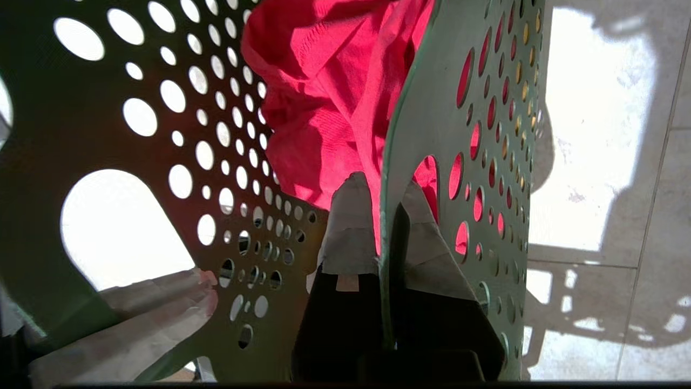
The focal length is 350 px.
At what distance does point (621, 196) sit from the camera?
43.1 cm

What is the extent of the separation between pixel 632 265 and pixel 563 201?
0.13m

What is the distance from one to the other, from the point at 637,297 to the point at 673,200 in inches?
5.78

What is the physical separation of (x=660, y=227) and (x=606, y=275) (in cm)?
9.1

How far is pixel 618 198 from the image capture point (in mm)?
433

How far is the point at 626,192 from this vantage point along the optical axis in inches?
16.79

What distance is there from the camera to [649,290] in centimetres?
46.2

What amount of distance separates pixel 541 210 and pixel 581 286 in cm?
13.3

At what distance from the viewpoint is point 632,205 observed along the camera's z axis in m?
0.43

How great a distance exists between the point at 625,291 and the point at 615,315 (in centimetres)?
4.3

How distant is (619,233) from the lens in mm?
451

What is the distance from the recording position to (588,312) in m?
0.51

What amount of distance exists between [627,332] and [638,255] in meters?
0.12

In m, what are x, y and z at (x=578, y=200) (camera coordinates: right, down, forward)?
(0.302, 0.007, 0.452)

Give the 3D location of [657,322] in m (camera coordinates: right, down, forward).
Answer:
(0.426, 0.175, 0.473)

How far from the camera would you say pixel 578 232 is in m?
0.47

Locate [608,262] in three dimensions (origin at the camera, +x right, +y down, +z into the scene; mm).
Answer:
(356, 93, 471)

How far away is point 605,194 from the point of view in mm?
437
